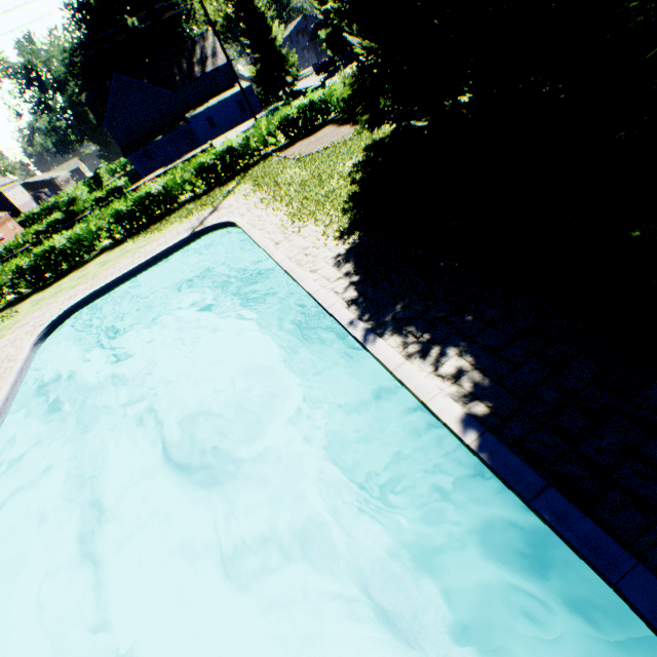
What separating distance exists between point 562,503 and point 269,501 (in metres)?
5.65

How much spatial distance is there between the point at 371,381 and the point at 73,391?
1337 cm

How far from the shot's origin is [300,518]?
21.7 feet

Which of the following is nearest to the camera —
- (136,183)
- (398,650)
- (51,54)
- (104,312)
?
(398,650)

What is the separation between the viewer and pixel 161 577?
689cm

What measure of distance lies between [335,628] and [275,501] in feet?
8.33

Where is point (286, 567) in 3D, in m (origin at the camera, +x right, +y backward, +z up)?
(-0.77, -6.05, -4.40)

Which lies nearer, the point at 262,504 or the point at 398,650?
the point at 398,650

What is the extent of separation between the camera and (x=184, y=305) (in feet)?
57.6

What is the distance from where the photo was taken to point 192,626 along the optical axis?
5.95 metres

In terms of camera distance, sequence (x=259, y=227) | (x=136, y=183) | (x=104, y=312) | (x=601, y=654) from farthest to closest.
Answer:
(x=136, y=183) > (x=104, y=312) > (x=259, y=227) > (x=601, y=654)

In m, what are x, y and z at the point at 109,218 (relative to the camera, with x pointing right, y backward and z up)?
(-13.78, -20.66, 6.94)

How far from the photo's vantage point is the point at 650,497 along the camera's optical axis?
321 cm

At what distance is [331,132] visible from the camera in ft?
67.1

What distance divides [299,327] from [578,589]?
30.6 feet

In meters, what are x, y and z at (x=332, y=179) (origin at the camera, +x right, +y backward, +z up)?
(0.15, -13.85, 6.30)

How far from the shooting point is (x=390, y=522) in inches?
233

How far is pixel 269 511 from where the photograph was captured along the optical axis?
7000 millimetres

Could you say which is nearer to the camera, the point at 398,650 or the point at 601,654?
the point at 601,654

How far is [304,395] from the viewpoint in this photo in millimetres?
9133

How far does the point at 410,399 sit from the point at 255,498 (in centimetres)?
432

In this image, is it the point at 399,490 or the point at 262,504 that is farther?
the point at 262,504

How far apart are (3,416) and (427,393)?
13068 millimetres
